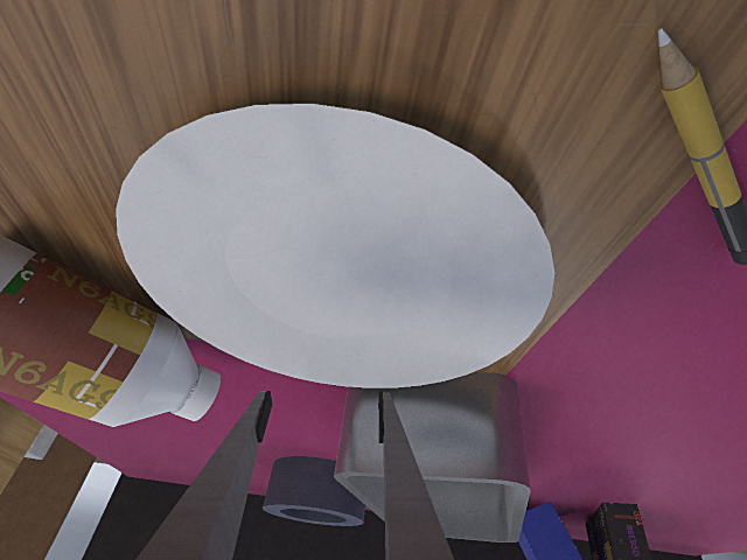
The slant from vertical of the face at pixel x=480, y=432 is 0 deg.
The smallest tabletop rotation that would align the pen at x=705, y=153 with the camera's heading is 49 deg.
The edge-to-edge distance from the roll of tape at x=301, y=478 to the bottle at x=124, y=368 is 23 centimeters.
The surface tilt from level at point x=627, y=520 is 90 deg.
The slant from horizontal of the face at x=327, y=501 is 90 deg.
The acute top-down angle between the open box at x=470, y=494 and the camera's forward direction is 18 deg.
